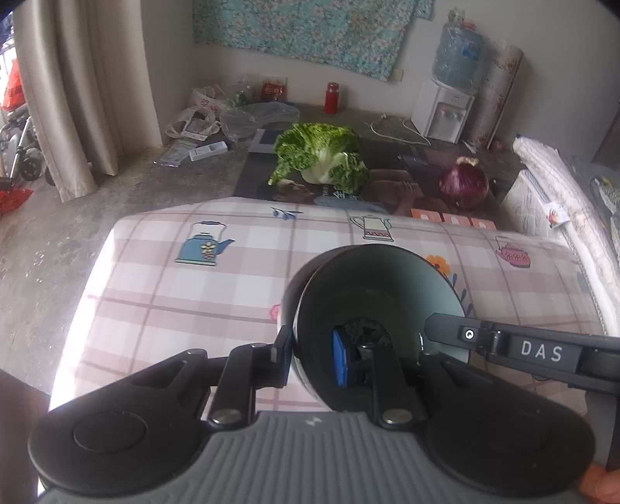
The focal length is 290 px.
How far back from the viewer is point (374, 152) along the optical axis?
58.3 centimetres

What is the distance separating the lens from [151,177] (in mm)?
1144

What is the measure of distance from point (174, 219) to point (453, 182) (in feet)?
1.50

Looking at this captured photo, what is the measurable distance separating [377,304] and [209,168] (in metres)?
1.22

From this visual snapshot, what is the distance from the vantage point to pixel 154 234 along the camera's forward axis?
1.098 ft

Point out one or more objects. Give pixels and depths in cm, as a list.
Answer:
- checked tabletop [162, 279]: 29.6 cm

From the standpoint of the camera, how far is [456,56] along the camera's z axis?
1.14 metres

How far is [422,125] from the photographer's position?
1564mm

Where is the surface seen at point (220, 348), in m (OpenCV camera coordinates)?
(-0.087, 0.080, 0.256)

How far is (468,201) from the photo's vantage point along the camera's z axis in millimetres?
456

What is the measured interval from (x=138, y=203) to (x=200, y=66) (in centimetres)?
107.0

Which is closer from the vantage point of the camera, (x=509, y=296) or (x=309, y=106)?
(x=509, y=296)

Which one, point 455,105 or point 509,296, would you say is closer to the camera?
point 509,296

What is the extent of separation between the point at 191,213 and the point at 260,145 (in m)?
0.26

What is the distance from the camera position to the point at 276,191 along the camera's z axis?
1.548 feet

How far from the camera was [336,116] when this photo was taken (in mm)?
1594

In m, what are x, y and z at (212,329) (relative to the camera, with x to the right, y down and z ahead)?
(-0.098, 0.064, 0.268)

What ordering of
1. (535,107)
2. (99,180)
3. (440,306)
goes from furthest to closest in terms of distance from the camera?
(535,107) > (99,180) > (440,306)
